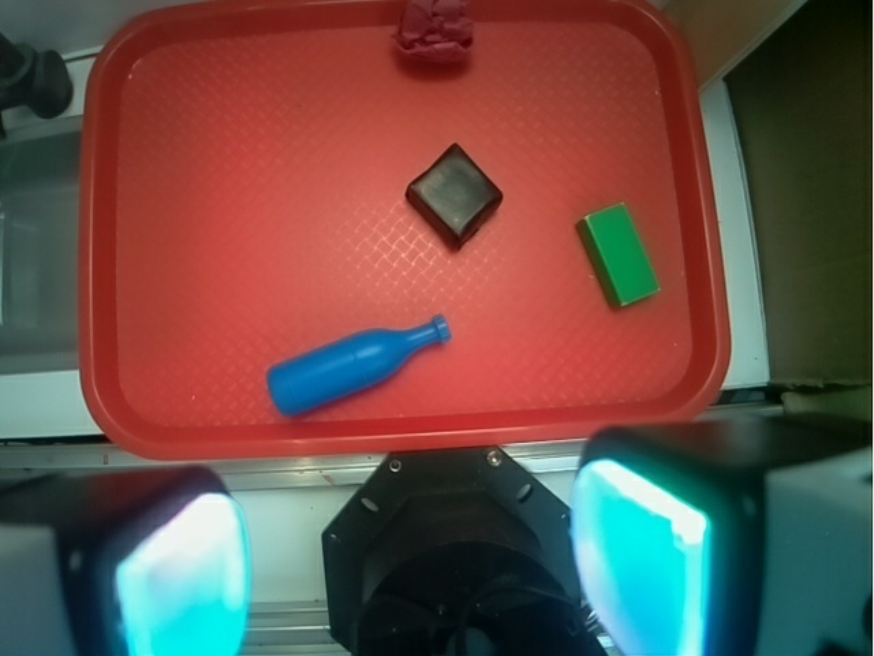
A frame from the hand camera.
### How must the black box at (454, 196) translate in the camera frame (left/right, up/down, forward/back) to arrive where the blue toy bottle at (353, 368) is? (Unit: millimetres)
left by 62 millimetres, down by 109 millimetres and back by 17 millimetres

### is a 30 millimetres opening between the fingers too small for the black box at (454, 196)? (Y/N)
Y

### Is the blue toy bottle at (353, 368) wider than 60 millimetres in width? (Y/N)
N

